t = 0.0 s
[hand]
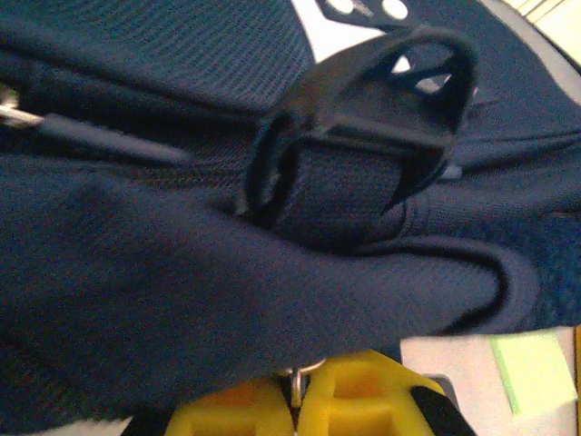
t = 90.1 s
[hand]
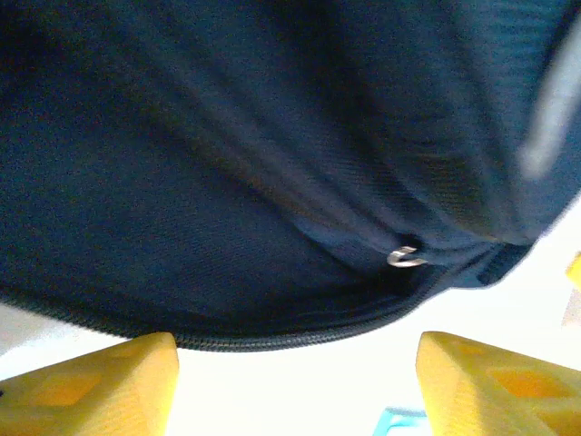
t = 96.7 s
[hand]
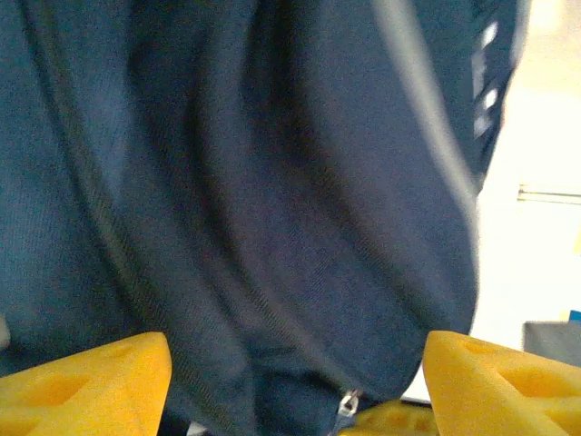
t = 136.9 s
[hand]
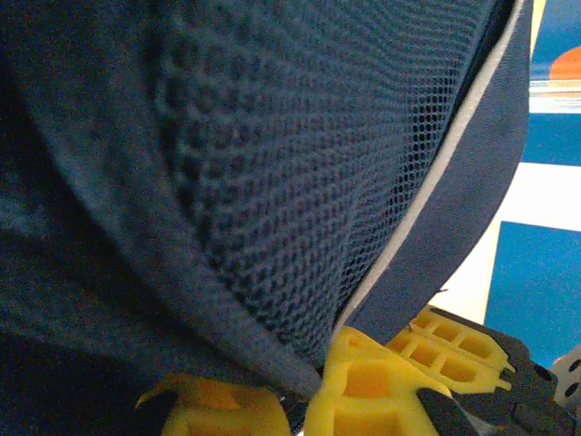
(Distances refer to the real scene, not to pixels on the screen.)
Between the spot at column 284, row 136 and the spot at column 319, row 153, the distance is 10 millimeters.
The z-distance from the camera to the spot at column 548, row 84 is 620 millimeters.
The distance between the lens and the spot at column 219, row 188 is 47 millimeters.
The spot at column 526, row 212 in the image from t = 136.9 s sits 623 millimeters from the camera.
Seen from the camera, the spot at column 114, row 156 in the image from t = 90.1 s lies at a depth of 94 millimeters.
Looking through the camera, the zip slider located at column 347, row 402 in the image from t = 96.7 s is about 176 millimeters away.
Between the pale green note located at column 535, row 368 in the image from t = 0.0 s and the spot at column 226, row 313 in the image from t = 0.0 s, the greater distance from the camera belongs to the pale green note located at column 535, row 368 in the image from t = 0.0 s.
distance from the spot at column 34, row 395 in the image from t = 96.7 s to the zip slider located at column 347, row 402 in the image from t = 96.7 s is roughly 146 millimeters
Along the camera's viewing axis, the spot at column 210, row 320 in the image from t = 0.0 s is 65 millimeters out.
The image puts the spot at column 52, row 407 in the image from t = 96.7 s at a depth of 60 millimeters.
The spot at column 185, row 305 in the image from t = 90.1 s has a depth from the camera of 113 millimeters.
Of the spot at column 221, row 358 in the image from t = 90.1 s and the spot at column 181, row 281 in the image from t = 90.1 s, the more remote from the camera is the spot at column 221, row 358 in the image from t = 90.1 s.
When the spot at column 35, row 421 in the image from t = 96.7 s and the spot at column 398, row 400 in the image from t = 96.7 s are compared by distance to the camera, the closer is the spot at column 35, row 421 in the image from t = 96.7 s.
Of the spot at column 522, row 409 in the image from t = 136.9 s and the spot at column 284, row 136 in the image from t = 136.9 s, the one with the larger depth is the spot at column 522, row 409 in the image from t = 136.9 s.
